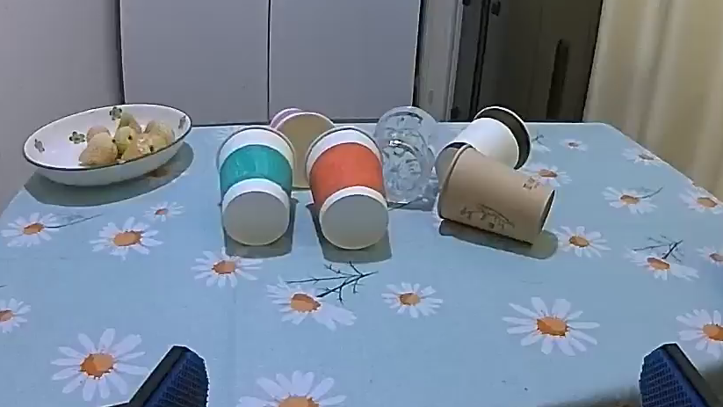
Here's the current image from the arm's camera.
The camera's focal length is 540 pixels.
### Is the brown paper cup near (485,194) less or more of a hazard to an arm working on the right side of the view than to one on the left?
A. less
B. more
B

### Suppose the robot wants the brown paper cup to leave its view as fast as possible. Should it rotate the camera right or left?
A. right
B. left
B

